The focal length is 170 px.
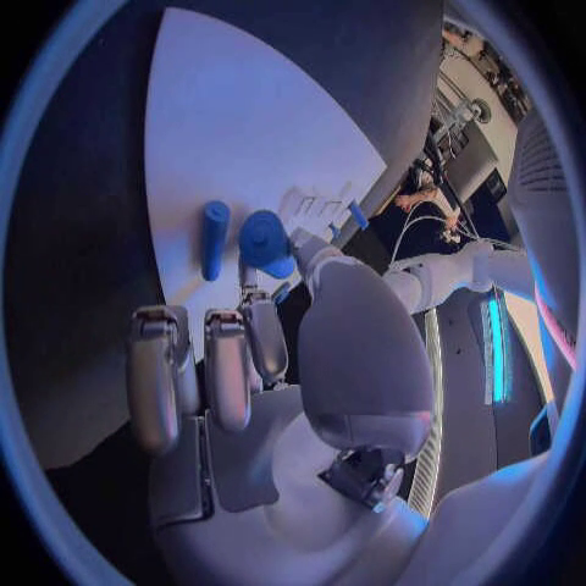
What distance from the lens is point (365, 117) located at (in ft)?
0.383

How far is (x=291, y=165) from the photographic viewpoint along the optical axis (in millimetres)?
109

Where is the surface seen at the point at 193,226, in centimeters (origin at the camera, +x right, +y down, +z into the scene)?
(-5.8, -3.2, 8.7)

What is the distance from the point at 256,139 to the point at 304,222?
0.331 ft

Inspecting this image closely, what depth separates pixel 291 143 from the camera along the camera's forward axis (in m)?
0.093

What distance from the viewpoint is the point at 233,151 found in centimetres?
7.2

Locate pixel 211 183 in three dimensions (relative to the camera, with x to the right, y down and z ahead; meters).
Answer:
(-0.042, -0.047, 0.076)

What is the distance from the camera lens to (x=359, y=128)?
12.5cm

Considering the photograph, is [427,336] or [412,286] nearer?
[412,286]

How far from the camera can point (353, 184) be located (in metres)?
0.219

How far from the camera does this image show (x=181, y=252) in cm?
9.3

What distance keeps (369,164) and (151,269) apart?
0.285 m

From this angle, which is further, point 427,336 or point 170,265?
point 427,336

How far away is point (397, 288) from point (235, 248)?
13.97 inches

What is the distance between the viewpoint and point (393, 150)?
237mm

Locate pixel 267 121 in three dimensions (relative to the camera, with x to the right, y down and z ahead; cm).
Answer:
(-1.1, -7.4, 7.0)

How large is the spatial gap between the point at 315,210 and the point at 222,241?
4.14 inches

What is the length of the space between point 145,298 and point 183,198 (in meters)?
0.073

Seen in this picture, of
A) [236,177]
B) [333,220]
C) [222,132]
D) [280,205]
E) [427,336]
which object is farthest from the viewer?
[427,336]

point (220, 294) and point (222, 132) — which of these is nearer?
point (222, 132)

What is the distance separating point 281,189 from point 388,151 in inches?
10.01

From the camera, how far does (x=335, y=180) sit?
17.1 cm

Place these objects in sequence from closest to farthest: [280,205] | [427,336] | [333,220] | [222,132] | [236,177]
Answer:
[222,132] < [236,177] < [280,205] < [333,220] < [427,336]
